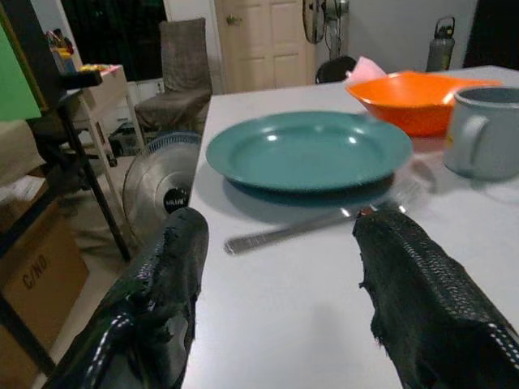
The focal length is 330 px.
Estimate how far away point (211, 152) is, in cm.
40.1
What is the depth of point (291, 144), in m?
0.44
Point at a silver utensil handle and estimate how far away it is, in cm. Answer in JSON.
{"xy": [235, 246], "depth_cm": 28.1}
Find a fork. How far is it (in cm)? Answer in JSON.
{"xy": [402, 194], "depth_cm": 32.8}
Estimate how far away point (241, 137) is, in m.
0.45
